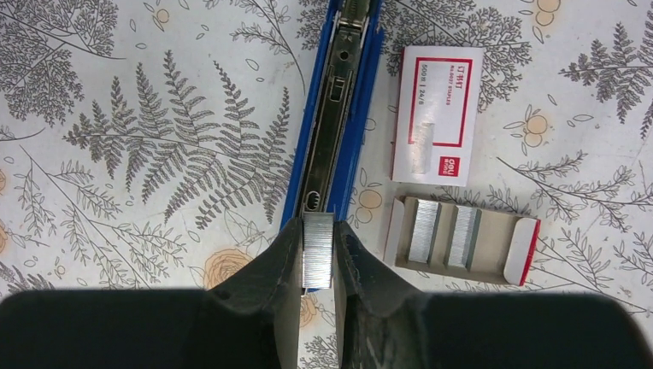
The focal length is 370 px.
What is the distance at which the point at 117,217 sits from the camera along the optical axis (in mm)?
231

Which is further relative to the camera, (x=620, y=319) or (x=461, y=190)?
(x=461, y=190)

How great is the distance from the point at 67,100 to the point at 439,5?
0.727 ft

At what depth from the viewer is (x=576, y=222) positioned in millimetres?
198

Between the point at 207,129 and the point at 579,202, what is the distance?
0.208 meters

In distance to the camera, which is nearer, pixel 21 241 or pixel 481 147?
pixel 481 147

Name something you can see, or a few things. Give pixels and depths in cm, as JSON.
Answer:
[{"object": "open blue stapler", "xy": [341, 102], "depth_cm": 17.5}, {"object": "red-and-white staple box lid", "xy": [438, 115], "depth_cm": 18.5}]

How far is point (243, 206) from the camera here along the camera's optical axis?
0.219m

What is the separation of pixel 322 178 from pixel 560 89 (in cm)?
12.9

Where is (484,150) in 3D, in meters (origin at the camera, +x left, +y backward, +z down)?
(-0.084, -0.197, -0.018)

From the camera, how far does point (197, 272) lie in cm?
23.0

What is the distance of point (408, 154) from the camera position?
191mm

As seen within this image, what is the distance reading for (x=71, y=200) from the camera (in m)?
0.233

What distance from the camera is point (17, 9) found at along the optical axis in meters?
0.215

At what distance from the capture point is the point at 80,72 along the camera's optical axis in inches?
8.53

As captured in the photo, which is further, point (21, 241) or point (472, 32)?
point (21, 241)

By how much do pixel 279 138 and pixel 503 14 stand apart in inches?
5.20

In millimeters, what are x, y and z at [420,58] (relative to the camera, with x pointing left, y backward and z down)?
(-46, -180, -62)
